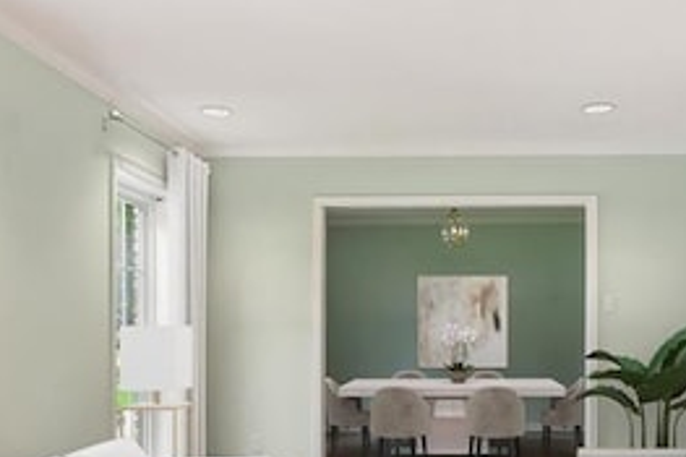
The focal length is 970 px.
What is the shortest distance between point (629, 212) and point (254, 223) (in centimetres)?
270

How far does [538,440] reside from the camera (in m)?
10.5

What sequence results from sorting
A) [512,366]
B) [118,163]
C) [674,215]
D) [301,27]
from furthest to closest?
1. [512,366]
2. [674,215]
3. [118,163]
4. [301,27]

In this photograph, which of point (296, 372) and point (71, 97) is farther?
point (296, 372)

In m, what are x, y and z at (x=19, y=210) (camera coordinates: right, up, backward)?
(-1.36, 0.06, -4.37)

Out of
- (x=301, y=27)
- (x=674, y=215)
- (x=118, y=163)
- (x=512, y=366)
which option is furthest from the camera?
(x=512, y=366)

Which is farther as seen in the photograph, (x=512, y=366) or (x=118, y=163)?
(x=512, y=366)

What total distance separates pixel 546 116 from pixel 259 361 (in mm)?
2726

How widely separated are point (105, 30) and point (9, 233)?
967 millimetres

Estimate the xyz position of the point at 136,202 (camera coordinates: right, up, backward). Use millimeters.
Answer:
(-1263, 144, -6306)

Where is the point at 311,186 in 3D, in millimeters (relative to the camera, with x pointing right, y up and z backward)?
(-207, 287, -7153)

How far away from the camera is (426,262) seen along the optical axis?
1127cm

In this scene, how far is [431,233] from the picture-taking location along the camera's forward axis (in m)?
11.3

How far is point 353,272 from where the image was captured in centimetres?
1140

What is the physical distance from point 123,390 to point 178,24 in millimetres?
2168

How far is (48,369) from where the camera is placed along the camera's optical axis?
4560 mm

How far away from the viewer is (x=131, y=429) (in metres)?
6.00

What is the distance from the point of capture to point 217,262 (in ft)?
23.7

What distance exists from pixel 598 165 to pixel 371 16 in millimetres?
3287

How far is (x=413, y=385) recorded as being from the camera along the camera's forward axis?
337 inches

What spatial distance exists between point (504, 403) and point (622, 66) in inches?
160

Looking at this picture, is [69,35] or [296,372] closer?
[69,35]

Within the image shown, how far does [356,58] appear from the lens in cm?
475
